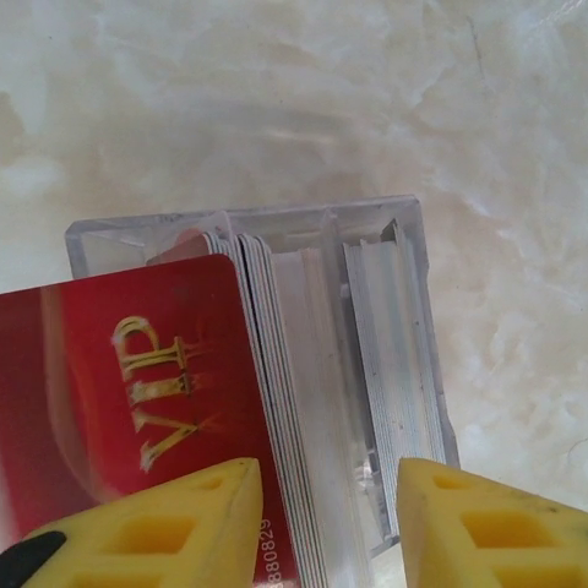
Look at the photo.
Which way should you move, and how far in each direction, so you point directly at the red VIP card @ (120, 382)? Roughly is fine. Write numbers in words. Left forty-two millimetres / up fifteen millimetres.
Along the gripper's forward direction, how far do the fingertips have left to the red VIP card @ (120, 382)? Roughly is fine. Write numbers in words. Twelve millimetres.
